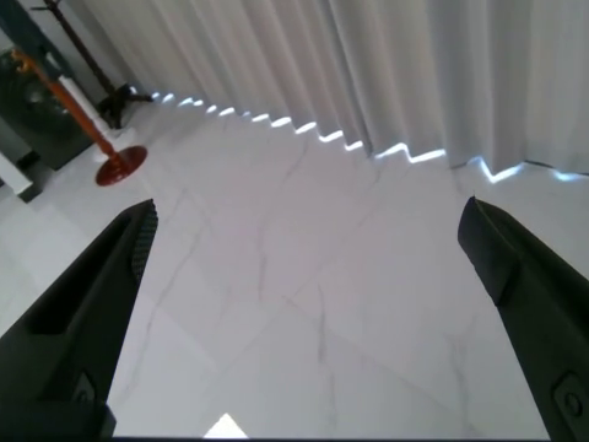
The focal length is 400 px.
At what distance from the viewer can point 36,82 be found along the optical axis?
109.44 inches

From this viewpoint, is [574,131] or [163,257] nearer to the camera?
[574,131]

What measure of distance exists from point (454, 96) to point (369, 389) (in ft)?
3.250

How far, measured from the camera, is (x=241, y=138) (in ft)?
7.607

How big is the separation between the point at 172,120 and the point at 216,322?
6.193ft

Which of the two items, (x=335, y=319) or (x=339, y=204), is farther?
(x=339, y=204)

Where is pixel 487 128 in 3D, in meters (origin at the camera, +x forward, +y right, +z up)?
(1.375, 0.658, 0.316)

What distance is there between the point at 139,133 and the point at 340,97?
6.031ft

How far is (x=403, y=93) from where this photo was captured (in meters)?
1.497

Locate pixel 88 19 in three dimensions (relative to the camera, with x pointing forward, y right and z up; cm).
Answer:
(307.3, -164.9, 162.2)

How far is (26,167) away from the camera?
323.8cm

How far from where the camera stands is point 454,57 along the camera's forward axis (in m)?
1.270

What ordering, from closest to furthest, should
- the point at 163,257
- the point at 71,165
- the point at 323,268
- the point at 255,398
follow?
1. the point at 255,398
2. the point at 323,268
3. the point at 163,257
4. the point at 71,165

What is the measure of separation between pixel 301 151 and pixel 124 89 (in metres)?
2.318

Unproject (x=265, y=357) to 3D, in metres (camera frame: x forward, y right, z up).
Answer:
(1.292, -0.096, -0.451)

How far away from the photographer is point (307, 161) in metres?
1.942

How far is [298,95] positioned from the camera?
6.495 feet

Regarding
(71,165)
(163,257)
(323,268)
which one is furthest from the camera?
(71,165)

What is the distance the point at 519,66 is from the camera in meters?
1.191

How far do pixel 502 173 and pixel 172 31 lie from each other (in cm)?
196.4

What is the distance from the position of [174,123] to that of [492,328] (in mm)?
2418

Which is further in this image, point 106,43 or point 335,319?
point 106,43

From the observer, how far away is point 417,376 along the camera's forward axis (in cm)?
109.8
